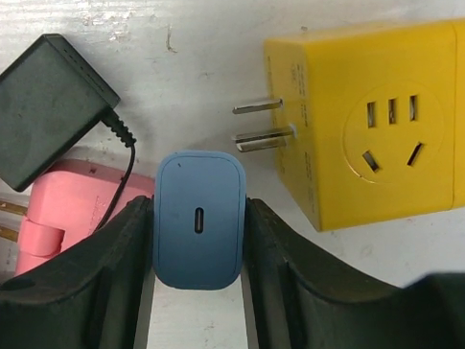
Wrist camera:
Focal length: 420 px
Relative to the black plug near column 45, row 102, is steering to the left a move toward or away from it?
Toward
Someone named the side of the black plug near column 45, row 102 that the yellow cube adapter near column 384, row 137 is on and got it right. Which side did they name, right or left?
Right
